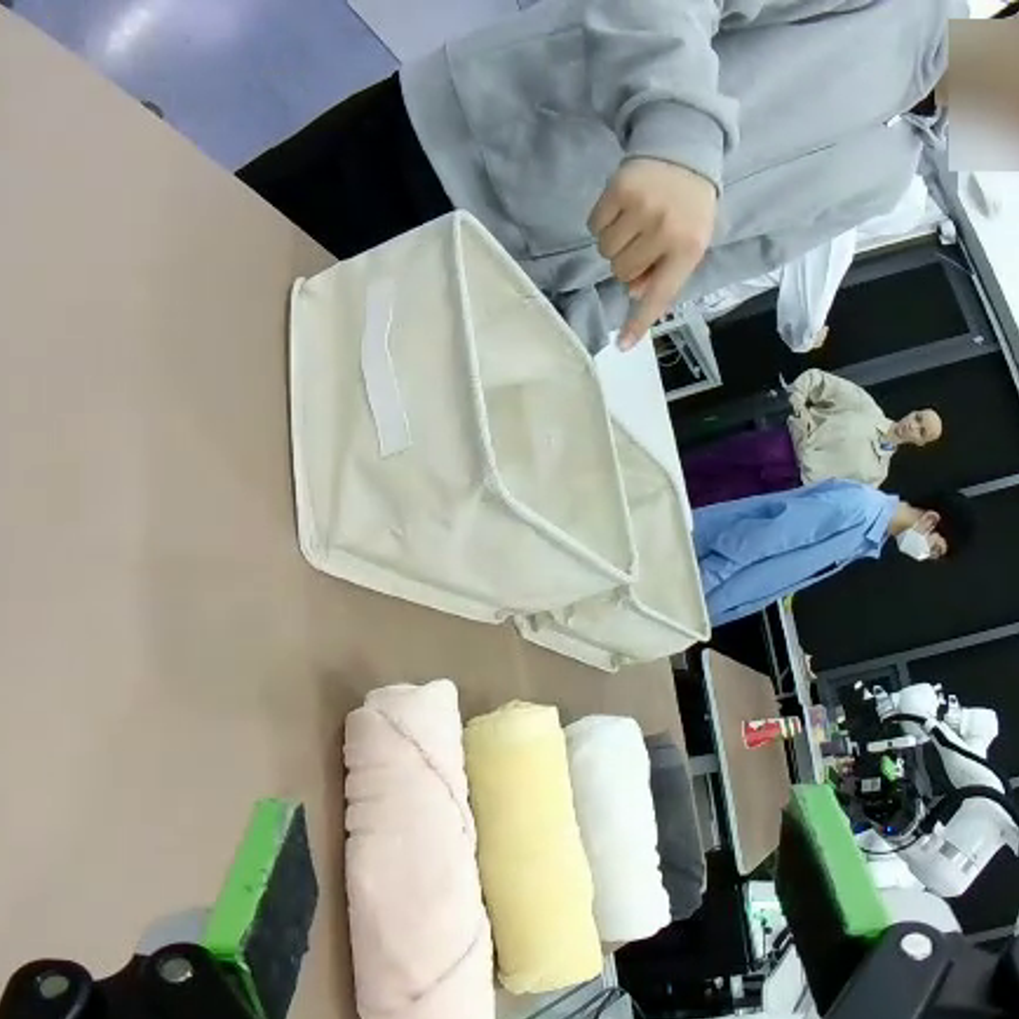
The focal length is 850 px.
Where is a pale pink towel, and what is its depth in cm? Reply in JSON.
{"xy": [423, 949], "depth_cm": 42.4}
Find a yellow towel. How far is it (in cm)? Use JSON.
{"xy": [531, 862], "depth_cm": 58.5}
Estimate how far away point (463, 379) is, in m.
0.48
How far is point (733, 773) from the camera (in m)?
2.13
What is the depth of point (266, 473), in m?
0.50
